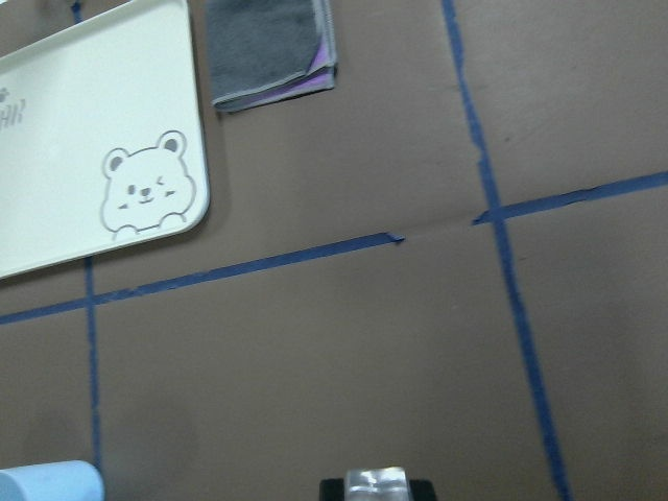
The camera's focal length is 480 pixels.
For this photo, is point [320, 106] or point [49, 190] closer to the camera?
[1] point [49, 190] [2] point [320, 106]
[2] point [320, 106]
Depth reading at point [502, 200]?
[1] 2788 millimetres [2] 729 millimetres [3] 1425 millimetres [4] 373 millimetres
[4] 373 millimetres
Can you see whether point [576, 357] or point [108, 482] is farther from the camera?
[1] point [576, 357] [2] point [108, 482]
[2] point [108, 482]
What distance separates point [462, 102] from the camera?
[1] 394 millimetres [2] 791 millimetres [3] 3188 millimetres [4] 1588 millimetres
[1] 394 millimetres
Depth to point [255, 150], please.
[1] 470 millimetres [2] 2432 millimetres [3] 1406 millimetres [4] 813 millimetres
[1] 470 millimetres
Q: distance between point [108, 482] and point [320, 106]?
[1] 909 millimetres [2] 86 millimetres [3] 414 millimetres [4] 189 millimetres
[3] 414 millimetres
